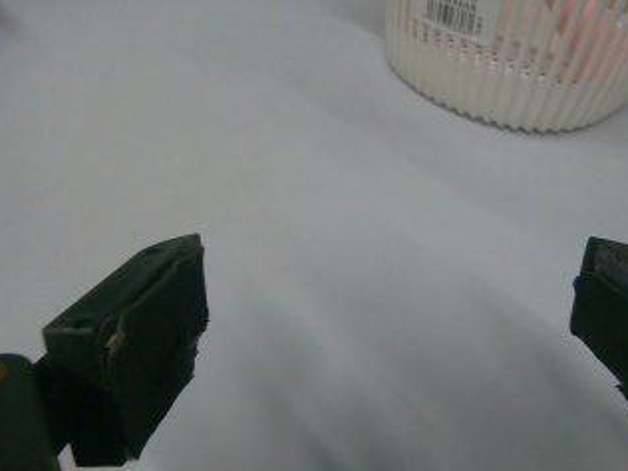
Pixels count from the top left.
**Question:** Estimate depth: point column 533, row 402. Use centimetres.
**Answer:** Somewhere near 13 centimetres.

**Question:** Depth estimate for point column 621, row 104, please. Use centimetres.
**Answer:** Somewhere near 22 centimetres.

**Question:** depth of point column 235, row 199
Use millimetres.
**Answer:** It's about 201 millimetres away.

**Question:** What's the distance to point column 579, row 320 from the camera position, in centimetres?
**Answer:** The depth is 9 centimetres.

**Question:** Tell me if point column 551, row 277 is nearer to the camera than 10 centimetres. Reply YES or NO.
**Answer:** NO.

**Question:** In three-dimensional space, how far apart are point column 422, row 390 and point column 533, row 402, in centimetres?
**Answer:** Around 4 centimetres.

